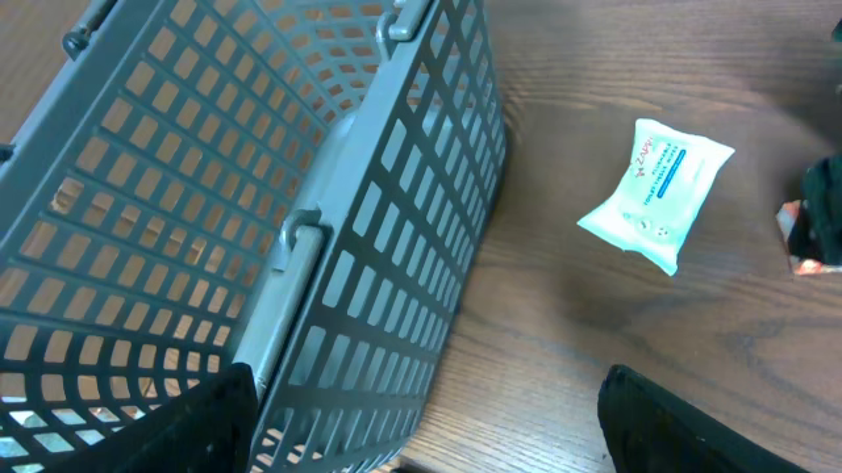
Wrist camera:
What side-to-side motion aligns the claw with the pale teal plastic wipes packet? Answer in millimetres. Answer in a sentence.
It's 190 millimetres to the right.
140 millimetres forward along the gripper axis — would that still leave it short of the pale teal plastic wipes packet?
yes
